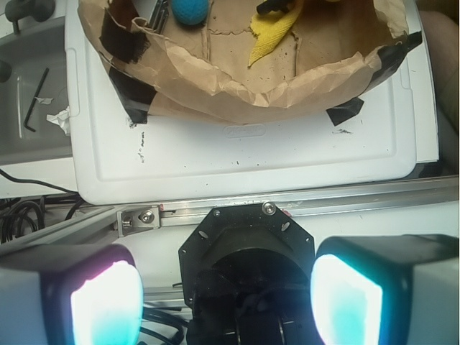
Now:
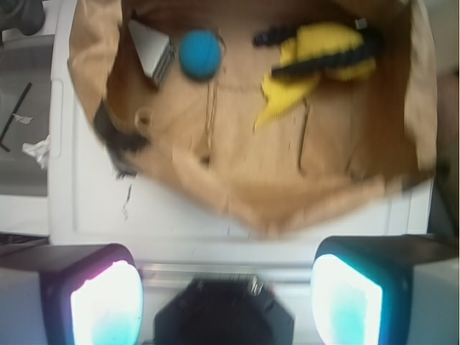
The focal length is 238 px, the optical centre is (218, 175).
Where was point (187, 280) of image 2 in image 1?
[205, 213]
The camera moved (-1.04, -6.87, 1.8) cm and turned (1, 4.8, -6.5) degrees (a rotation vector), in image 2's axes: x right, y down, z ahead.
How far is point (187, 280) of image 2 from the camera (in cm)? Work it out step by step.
In image 1: (205, 213)
Lens distortion: small
Corrected for the turn = (205, 213) rotated by (-1, -4.8, 6.5) degrees = (180, 215)
Shift in y = 215 - 280 = -65 px
Pixels from centre = 215 - 175 = 40 px
Depth = (focal length · move down - pixels from centre · move ahead) / shift = (238 · (-6.87) - 40 · 1.8) / (-65) = (-1635.06 - 72) / (-65) = -1707.06 / (-65) = 26.3 cm
